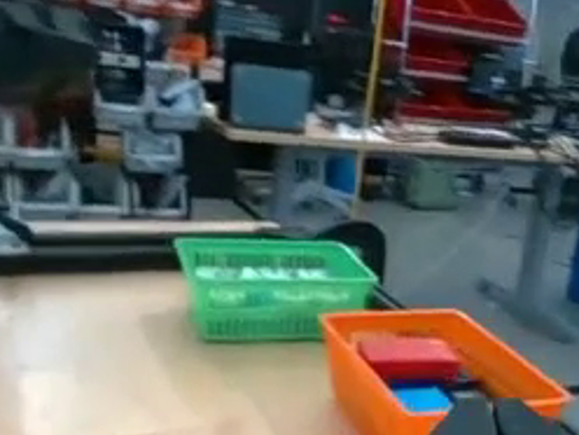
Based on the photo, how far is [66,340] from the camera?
0.457 m

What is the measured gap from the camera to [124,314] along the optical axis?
49.3 cm

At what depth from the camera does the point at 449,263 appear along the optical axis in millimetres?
2838

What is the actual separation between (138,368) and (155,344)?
29mm

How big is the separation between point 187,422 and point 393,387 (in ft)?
0.383

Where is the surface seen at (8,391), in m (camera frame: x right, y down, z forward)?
(-0.140, 0.089, 0.403)

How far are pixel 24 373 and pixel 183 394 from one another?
83 mm

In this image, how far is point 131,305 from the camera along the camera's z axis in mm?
508

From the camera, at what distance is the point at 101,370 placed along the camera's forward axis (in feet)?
1.412

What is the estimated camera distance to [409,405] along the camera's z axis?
0.412m

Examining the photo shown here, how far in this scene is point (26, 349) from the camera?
0.442 meters

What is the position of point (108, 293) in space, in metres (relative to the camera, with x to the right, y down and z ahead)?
(-0.115, 0.051, 0.519)

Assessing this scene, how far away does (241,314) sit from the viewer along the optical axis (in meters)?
0.476

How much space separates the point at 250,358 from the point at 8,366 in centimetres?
12.9

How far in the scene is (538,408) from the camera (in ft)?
1.384

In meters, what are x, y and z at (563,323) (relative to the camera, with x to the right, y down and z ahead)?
(0.936, 0.359, 2.474)
